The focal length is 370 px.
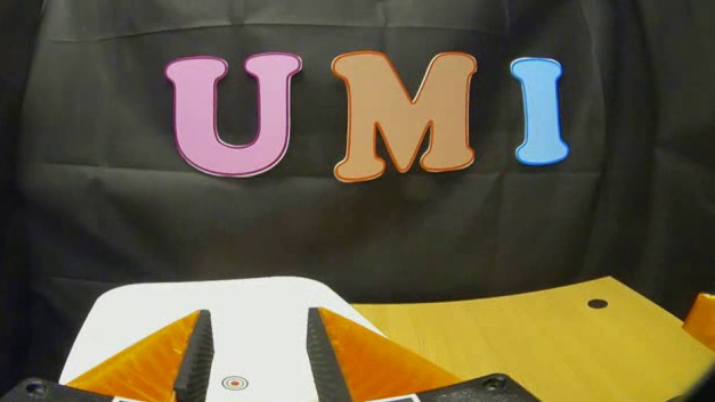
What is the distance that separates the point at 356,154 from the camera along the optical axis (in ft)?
2.449

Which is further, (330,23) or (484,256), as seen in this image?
(484,256)

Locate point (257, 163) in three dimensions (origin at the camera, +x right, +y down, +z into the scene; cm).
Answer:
(-21.0, -8.8, 73.1)

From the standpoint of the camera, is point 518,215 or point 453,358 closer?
point 453,358

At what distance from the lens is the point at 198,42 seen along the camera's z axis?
658 millimetres

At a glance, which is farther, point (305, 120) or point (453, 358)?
point (305, 120)

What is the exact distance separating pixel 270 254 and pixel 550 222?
0.693 metres

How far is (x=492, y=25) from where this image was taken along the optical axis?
2.402ft

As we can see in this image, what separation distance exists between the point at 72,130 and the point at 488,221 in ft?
3.404

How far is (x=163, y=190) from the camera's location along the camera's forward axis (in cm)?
71.3

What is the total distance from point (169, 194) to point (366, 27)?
60.9 cm

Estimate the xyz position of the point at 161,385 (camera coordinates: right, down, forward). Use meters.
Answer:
(-0.051, 0.066, 0.083)

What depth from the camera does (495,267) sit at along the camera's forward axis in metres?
0.869

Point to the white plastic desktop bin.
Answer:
[245,347]

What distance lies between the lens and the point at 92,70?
632mm

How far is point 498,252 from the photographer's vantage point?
85.9 centimetres

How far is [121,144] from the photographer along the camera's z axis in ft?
2.234

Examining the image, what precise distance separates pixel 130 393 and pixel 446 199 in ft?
2.572
